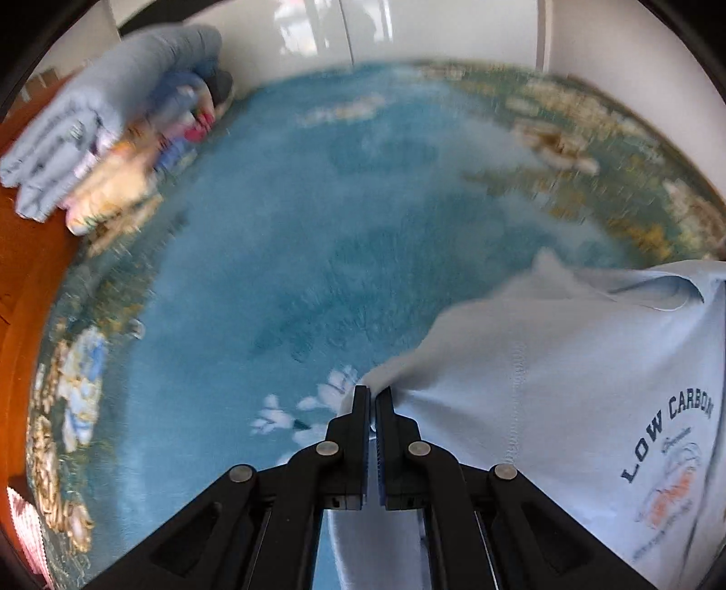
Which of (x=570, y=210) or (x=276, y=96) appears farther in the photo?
(x=276, y=96)

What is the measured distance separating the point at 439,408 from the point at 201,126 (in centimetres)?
84.4

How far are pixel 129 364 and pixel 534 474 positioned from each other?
39.8 centimetres

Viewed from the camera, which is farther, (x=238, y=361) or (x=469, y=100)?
(x=469, y=100)

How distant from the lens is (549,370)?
0.16 m

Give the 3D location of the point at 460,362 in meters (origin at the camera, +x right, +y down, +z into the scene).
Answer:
(0.058, 0.031, 0.163)

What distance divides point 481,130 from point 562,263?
254 mm

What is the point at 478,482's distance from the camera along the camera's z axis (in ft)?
0.21

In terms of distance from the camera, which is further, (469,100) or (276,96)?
(276,96)

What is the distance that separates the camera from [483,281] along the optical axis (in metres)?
0.22

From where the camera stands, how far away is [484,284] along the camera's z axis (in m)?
0.21

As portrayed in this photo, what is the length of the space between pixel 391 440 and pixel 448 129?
41.7cm

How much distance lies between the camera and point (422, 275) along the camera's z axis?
0.749 feet

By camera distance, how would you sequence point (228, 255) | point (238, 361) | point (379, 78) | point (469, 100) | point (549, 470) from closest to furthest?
point (549, 470)
point (238, 361)
point (228, 255)
point (469, 100)
point (379, 78)

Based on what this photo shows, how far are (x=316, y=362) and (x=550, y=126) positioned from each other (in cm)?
52.6

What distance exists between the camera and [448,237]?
0.24 metres

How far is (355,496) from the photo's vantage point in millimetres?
65

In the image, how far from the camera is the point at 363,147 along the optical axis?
0.34 metres

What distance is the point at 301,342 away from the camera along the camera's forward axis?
218mm

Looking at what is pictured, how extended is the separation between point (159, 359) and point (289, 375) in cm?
16.0

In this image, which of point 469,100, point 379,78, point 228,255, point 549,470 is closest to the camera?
point 549,470

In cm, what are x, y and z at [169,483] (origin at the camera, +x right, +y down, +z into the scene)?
(-17.8, 15.5, 17.1)

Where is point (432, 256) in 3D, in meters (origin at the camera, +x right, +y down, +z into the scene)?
(0.058, -0.048, 0.235)
